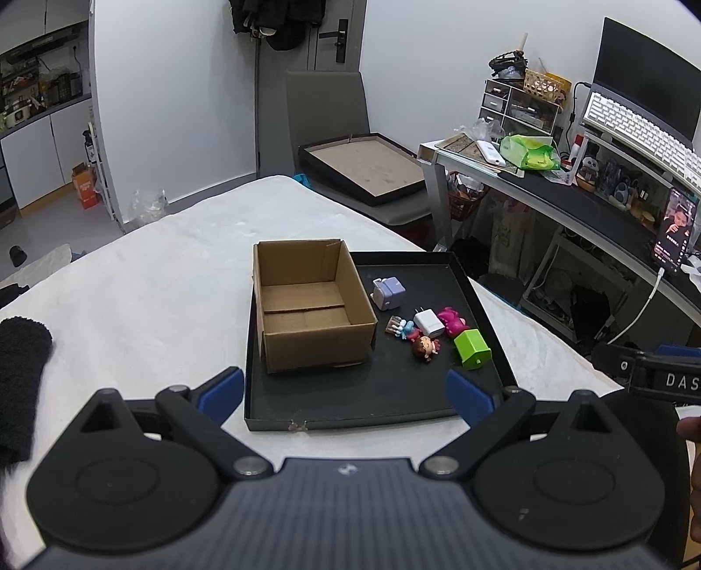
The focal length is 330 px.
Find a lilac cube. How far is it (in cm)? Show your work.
Pixel: (389, 293)
Edges: (386, 278), (390, 309)
Apparent size = √((390 - 386)² + (309 - 278)²) = 31 px
True size ≈ 5.5 cm
Depth = focal length × true size / apparent size = 330 × 5.5 / 31 = 58.5 cm
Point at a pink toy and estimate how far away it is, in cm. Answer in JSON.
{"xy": [452, 319], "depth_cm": 53.0}
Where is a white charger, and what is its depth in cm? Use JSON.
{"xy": [428, 323], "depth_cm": 53.0}
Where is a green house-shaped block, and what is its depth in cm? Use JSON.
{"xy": [471, 347], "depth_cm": 46.7}
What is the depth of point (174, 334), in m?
0.49
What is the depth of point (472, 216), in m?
1.06
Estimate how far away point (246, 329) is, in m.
0.51
